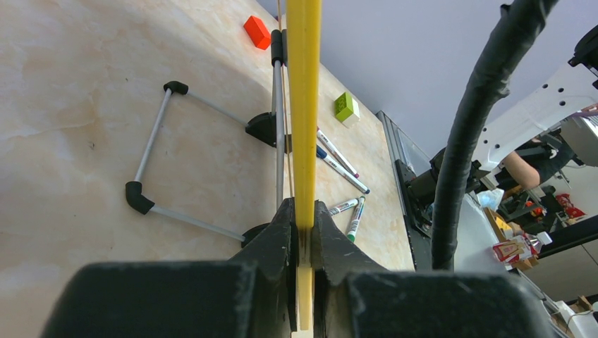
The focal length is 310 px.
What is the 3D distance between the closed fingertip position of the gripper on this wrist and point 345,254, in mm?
64

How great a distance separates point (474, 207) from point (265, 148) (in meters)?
0.915

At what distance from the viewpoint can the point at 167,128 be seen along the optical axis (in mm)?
281

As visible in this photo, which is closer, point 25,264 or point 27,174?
point 25,264

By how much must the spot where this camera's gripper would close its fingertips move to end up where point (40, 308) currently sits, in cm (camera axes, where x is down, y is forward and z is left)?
(5.2, 0.5, 13.5)

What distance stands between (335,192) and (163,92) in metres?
0.253

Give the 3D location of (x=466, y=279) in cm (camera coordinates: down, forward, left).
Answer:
(1.3, 3.4, -1.9)

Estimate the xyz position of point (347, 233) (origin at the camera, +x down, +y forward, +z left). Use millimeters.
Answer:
(82, 390, -55)

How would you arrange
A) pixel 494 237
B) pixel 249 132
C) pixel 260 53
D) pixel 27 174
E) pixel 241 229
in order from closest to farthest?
pixel 27 174
pixel 241 229
pixel 249 132
pixel 260 53
pixel 494 237

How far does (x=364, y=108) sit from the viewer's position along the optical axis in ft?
2.548

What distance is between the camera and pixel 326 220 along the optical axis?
117 millimetres

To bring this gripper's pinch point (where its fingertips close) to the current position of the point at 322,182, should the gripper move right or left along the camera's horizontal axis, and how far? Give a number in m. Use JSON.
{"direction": "right", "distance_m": 0.026}

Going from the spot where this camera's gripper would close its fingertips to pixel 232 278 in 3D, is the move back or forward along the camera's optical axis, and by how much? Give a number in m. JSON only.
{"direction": "back", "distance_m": 0.112}

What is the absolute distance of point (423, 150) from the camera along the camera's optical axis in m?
0.949

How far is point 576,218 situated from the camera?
4.095 metres

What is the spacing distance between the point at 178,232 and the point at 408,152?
2.342ft

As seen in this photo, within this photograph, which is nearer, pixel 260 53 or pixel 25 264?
pixel 25 264

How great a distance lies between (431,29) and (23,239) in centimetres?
81.3

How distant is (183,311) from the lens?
0.103 ft

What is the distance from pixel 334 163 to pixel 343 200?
6.4 centimetres

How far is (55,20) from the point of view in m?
0.258

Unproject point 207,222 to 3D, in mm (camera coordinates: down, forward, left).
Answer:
(45, 255, 81)

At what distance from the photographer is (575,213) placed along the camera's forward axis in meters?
4.105

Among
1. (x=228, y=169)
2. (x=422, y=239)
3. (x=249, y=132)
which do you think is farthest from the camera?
(x=422, y=239)

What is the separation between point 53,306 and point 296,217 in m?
0.080

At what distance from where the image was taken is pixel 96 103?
243mm

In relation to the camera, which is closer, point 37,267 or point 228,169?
point 37,267
